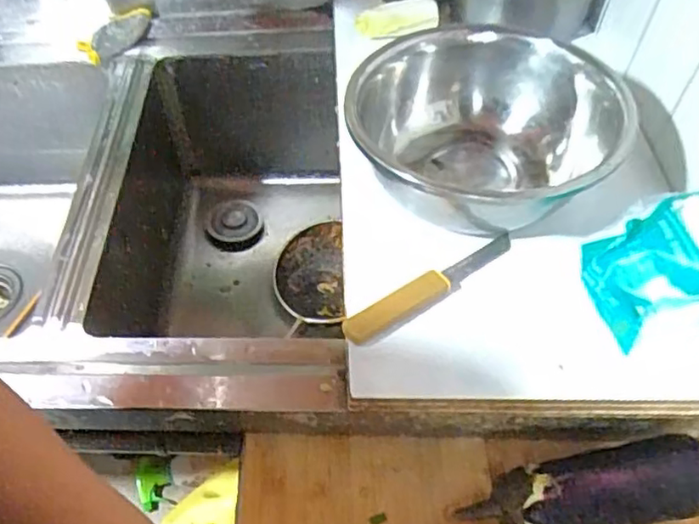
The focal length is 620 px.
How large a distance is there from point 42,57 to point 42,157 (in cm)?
15.0

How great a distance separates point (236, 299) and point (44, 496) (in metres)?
0.58

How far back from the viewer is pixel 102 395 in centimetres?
49.7

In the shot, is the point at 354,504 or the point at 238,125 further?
the point at 238,125

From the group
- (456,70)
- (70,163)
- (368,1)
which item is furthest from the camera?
(70,163)

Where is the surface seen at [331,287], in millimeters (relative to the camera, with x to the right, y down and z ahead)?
(-28, 36, 878)

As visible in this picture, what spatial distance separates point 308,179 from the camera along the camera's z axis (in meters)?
0.98

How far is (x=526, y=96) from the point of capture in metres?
0.62

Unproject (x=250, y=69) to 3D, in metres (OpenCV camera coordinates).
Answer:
(-0.136, -0.262, 0.847)

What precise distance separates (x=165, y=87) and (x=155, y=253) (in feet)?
0.77

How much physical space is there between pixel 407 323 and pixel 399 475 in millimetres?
129

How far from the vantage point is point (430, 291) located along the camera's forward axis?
52.6 centimetres

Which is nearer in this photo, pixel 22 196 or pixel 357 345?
pixel 357 345

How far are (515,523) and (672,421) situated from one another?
0.497 ft

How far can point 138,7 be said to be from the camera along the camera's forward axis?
84.4 centimetres

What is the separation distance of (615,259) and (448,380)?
0.16 meters

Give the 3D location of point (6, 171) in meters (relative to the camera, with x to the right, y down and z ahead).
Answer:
(-0.551, -0.146, 0.942)

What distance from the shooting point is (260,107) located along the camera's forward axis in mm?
921

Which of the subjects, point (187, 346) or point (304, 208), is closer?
point (187, 346)

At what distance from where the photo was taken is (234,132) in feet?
3.17

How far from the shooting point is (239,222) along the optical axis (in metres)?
0.92

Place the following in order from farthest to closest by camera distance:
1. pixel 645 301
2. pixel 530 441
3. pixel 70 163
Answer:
pixel 70 163 > pixel 530 441 > pixel 645 301

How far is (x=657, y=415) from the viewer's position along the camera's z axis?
500mm
